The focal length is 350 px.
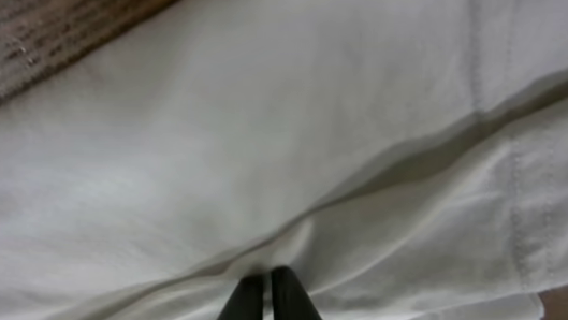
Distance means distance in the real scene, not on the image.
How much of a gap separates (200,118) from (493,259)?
100 mm

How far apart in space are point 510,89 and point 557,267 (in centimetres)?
7.7

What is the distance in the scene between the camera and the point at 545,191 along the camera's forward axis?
98mm

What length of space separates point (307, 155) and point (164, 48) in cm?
3.8

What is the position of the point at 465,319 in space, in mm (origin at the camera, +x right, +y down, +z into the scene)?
(69, 60, 133)

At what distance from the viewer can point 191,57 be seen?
0.060 meters

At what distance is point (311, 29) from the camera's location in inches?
2.43

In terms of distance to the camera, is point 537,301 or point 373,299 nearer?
point 373,299

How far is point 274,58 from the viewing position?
6.4cm

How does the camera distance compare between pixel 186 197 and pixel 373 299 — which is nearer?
pixel 186 197

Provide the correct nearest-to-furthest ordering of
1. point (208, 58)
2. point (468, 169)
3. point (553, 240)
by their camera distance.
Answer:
point (208, 58)
point (468, 169)
point (553, 240)

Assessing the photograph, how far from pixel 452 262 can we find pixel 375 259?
0.096 feet

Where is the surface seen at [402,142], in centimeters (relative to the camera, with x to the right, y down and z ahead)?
(2.8, -0.4, 8.3)

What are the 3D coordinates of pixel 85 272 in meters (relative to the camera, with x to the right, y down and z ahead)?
(-0.048, 0.027, 0.083)

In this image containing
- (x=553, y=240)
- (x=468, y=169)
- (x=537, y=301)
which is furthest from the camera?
(x=537, y=301)

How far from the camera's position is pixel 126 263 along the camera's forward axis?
0.278 feet

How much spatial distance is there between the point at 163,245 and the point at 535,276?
0.395ft

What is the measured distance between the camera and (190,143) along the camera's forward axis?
70 mm

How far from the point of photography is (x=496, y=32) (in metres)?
0.069

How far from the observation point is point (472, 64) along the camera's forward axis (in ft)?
0.238

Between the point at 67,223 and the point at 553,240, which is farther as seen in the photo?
the point at 553,240

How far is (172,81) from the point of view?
61 mm
